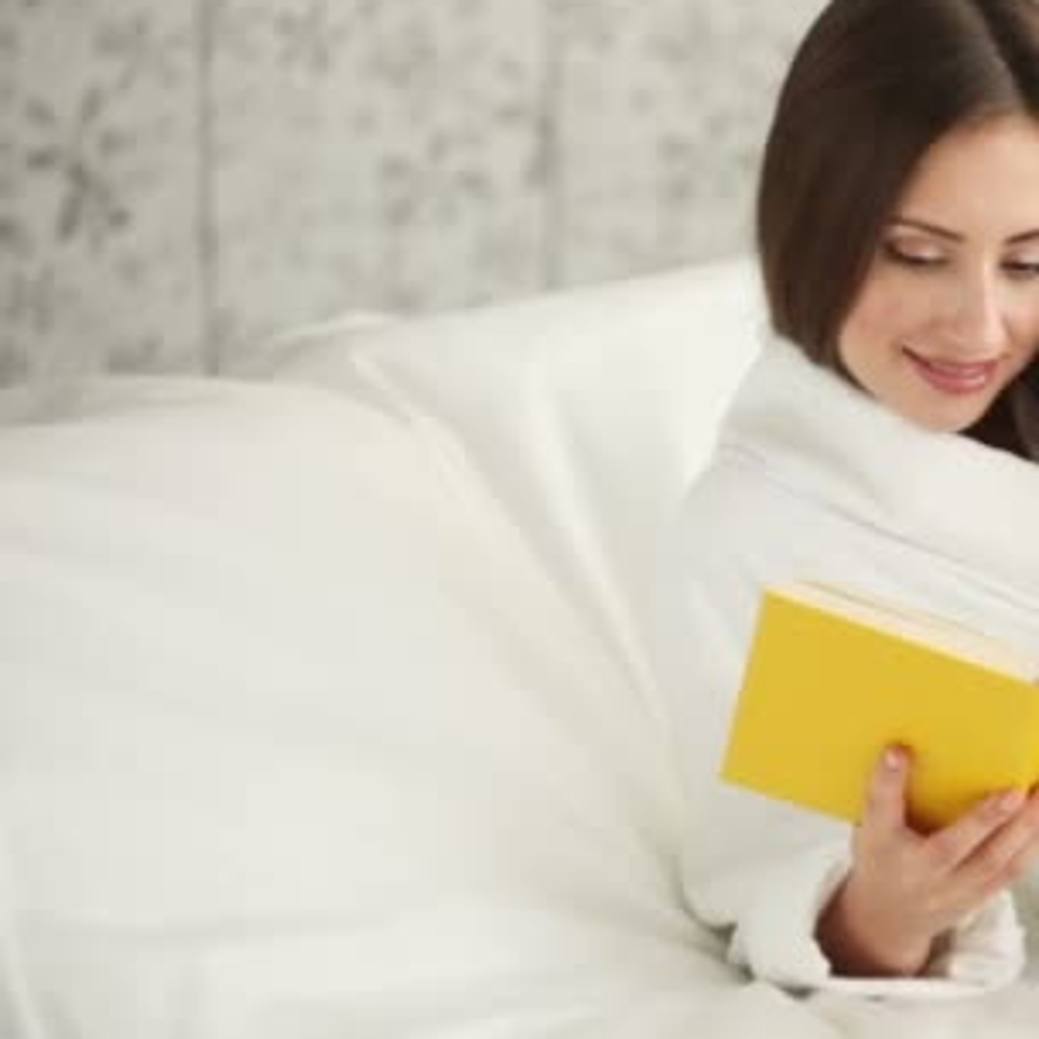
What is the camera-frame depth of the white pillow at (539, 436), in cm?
324.6
